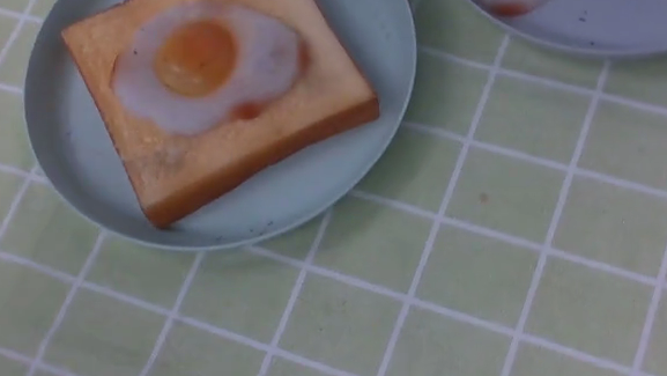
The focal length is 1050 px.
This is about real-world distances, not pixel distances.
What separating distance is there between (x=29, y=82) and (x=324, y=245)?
161 millimetres

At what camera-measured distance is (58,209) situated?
0.489 meters

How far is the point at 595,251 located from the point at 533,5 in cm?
12.4

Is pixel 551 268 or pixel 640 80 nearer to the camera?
pixel 551 268

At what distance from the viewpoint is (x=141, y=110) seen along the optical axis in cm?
47.9

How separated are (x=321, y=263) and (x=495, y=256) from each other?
75 millimetres

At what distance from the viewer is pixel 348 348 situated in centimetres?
43.9

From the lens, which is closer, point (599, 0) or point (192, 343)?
point (192, 343)

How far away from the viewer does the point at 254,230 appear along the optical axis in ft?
1.529

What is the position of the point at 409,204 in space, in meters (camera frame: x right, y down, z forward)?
(0.034, 0.007, 0.463)

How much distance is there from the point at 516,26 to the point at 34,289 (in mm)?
252

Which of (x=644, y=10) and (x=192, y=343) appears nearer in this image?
(x=192, y=343)

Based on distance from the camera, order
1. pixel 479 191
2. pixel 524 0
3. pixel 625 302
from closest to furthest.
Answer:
pixel 625 302 → pixel 479 191 → pixel 524 0

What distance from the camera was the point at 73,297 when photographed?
469 mm

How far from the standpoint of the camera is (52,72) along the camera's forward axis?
51.0 cm

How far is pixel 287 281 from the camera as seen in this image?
0.457 m

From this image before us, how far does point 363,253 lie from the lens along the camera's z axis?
456 mm

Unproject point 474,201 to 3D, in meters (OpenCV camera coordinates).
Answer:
(0.062, 0.006, 0.459)

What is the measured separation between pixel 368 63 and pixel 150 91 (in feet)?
0.334

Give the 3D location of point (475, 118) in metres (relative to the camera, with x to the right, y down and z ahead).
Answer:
(0.065, -0.032, 0.476)

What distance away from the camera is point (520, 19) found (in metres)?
0.490

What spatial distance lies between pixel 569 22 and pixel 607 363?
0.161m

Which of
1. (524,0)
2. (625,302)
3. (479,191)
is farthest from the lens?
(524,0)
